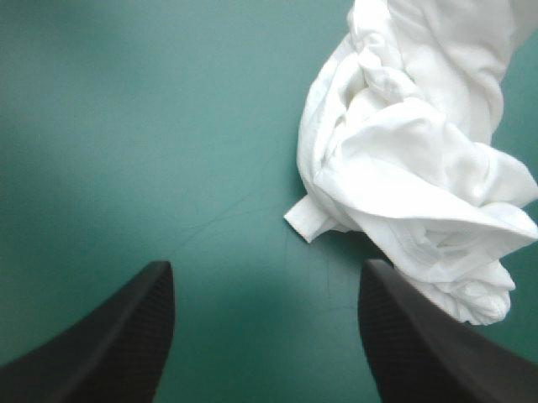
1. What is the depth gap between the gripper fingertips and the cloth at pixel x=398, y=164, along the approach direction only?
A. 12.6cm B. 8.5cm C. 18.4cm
A
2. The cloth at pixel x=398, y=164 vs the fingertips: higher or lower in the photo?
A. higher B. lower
A
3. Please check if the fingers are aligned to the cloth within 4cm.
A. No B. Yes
A
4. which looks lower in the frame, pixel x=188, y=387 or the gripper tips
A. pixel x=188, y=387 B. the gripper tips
A
